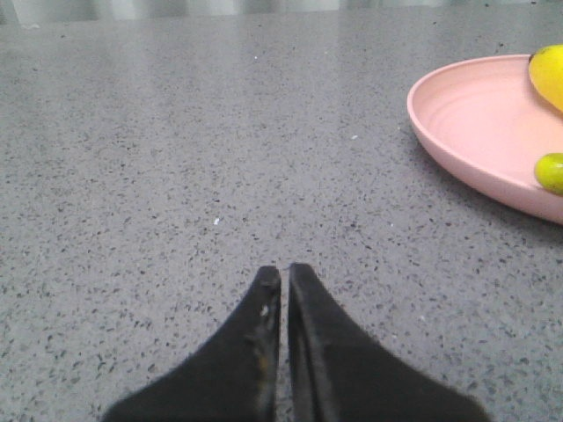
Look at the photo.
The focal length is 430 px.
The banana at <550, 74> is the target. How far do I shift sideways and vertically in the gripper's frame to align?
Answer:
right by 18.0 cm, up by 4.4 cm
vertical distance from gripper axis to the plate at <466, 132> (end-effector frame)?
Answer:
up by 1.0 cm
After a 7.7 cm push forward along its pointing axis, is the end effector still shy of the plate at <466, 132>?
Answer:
yes
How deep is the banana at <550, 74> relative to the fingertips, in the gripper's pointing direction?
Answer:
approximately 19.8 cm
